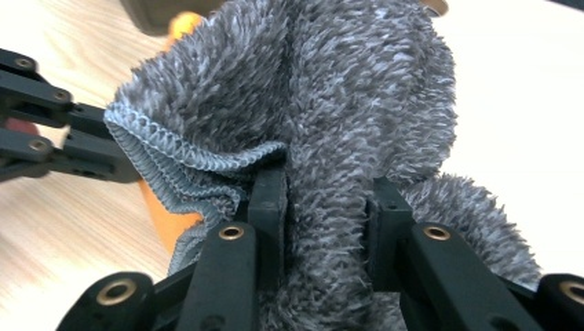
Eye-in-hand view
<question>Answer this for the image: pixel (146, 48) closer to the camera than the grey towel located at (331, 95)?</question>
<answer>No</answer>
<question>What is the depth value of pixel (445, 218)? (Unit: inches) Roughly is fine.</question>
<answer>4 in</answer>
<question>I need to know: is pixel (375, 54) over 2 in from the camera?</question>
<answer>Yes</answer>
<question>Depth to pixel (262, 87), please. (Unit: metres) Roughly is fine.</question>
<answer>0.09 m</answer>
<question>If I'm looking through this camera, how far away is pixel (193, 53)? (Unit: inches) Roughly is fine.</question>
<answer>3 in</answer>
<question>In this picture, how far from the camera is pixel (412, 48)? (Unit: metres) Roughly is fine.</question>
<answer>0.09 m</answer>
